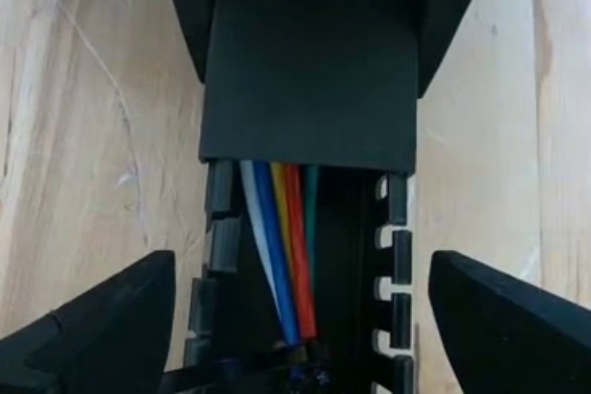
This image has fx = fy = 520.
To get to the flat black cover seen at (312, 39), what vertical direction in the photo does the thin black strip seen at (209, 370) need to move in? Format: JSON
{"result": "up"}
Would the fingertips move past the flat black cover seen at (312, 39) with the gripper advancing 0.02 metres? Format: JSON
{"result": false}
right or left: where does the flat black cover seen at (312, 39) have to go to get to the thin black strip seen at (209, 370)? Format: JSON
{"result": "left"}
